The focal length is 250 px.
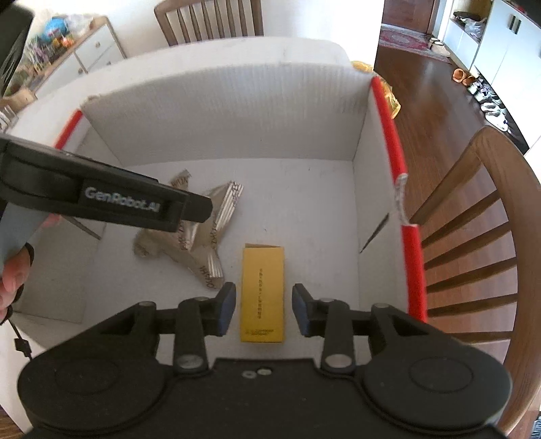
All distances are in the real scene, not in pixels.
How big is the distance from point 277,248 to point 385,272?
0.263 ft

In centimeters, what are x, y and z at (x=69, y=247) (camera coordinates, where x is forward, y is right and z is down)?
(19.3, -19.3, 1.6)

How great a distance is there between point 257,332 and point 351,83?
0.192 m

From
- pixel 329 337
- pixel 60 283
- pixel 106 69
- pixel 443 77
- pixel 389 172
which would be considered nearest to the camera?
pixel 329 337

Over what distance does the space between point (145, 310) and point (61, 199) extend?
0.051 metres

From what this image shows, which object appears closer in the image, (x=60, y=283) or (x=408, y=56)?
(x=60, y=283)

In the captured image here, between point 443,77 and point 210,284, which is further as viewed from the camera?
point 443,77

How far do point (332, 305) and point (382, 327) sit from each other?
2.5 centimetres

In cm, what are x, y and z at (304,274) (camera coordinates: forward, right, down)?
(20.6, 3.2, 3.7)

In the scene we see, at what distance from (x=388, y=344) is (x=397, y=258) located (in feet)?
0.212

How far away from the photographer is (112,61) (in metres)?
0.875

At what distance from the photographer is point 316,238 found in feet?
0.713

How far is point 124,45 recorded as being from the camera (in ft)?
2.938

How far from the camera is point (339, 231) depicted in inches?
8.54

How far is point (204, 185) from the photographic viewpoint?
0.251 m

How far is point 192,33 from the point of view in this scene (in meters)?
0.842

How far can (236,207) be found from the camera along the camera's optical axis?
237mm

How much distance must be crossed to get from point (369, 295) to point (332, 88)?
15.6 centimetres

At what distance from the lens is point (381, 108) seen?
13.9cm

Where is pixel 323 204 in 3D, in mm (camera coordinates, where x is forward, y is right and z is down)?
(229, 54, -25)

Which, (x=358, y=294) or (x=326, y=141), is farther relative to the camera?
(x=326, y=141)

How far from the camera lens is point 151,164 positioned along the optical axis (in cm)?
27.2

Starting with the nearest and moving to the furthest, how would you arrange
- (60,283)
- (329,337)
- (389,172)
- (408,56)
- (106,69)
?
1. (329,337)
2. (389,172)
3. (60,283)
4. (106,69)
5. (408,56)
